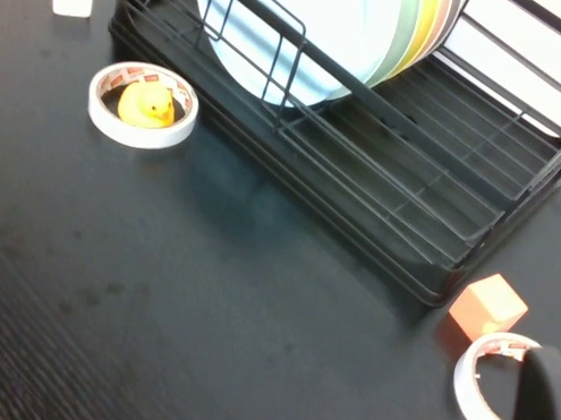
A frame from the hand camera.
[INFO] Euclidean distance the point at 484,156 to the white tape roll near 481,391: 26.7 centimetres
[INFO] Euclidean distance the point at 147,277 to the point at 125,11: 30.5 centimetres
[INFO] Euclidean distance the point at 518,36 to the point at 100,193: 47.4 centimetres
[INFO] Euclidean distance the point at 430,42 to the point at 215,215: 27.3 centimetres
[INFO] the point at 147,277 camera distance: 49.7 centimetres
